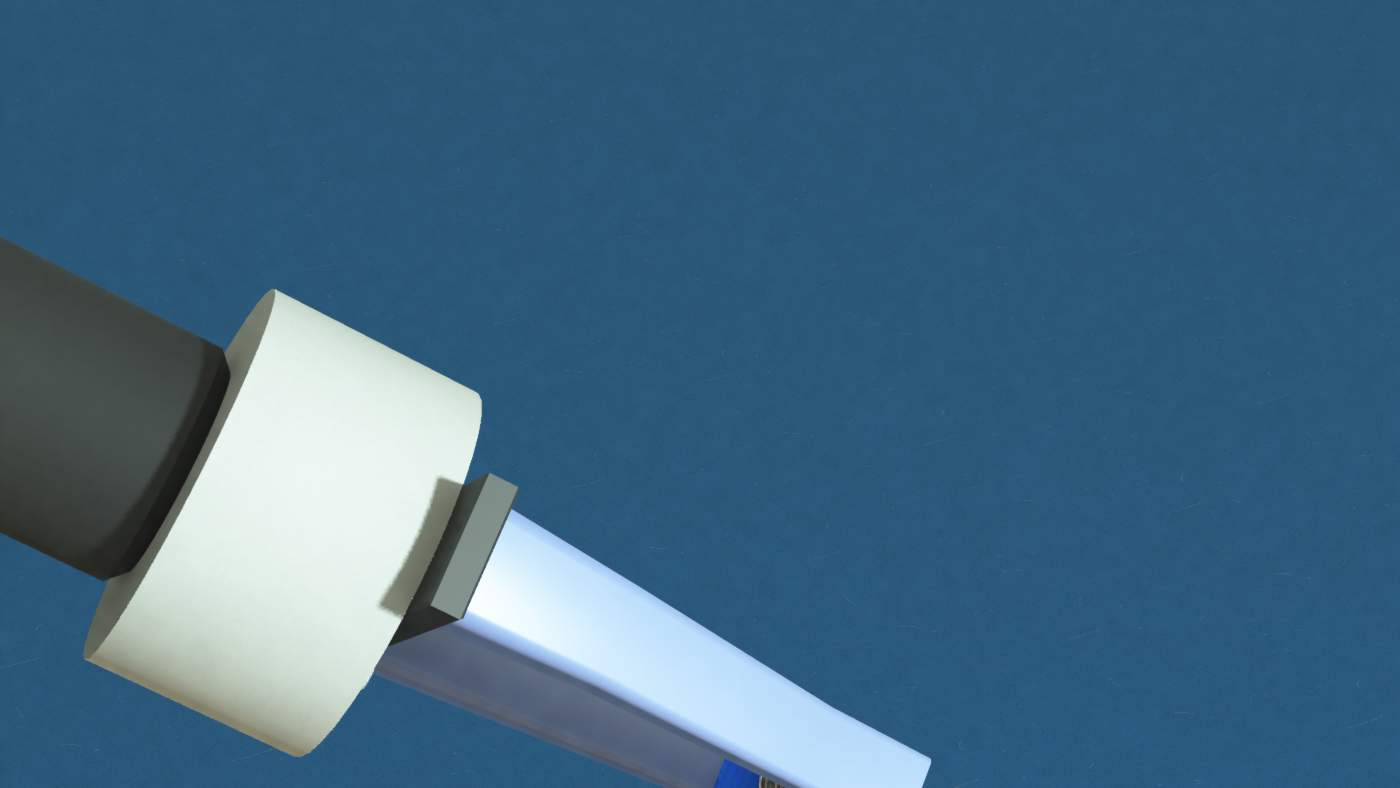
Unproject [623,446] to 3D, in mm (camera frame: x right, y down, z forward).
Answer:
(-76, 52, 2640)

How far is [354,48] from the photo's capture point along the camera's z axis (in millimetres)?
3598

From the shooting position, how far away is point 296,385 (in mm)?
410

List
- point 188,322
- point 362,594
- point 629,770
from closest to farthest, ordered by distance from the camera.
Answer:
point 362,594 → point 629,770 → point 188,322

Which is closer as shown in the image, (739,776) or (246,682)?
(246,682)

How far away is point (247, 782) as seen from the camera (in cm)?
214.4

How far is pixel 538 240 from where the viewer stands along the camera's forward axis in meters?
3.064

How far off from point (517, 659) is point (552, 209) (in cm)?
274.0

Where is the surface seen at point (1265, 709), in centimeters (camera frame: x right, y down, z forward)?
(48.0, 26.8, 225.4)

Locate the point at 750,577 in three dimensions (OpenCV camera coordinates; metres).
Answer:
(0.046, 0.168, 2.428)

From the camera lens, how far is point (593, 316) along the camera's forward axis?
2.893m

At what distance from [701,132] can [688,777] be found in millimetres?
2909

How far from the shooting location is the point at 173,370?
1.365 feet

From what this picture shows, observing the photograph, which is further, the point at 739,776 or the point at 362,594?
the point at 739,776

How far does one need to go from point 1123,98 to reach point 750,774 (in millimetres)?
3083

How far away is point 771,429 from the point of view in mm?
2675

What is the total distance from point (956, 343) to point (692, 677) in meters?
2.442

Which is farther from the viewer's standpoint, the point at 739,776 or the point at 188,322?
the point at 188,322

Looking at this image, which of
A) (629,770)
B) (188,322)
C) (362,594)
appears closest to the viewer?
(362,594)

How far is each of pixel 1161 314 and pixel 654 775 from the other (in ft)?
8.208

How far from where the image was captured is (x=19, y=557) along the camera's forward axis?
8.009 ft

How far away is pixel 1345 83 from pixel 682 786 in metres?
3.216

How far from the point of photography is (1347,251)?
3.068 meters
